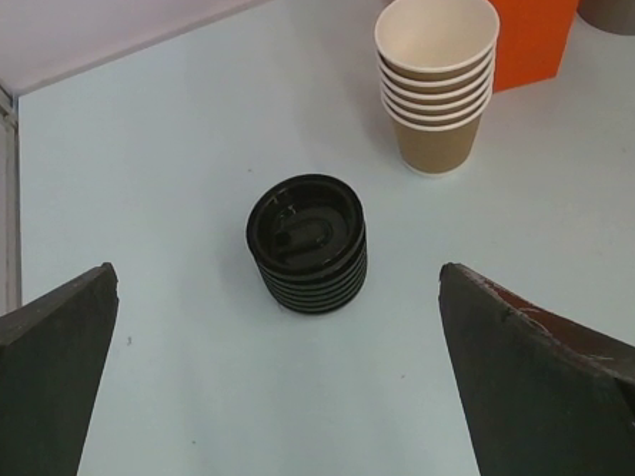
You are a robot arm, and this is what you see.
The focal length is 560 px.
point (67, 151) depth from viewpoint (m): 0.61
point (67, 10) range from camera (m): 0.63
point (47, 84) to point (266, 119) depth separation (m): 0.09
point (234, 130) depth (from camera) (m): 0.59
